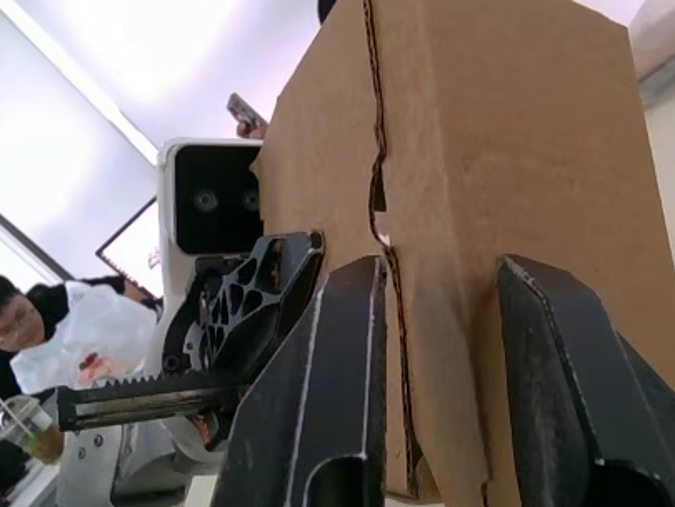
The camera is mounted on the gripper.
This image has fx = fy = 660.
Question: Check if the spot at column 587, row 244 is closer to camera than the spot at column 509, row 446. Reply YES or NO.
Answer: NO

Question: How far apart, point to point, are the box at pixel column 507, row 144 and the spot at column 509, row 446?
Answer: Approximately 50 mm

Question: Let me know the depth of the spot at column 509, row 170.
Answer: Approximately 109 mm

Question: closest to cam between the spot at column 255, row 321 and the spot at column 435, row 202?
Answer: The spot at column 435, row 202

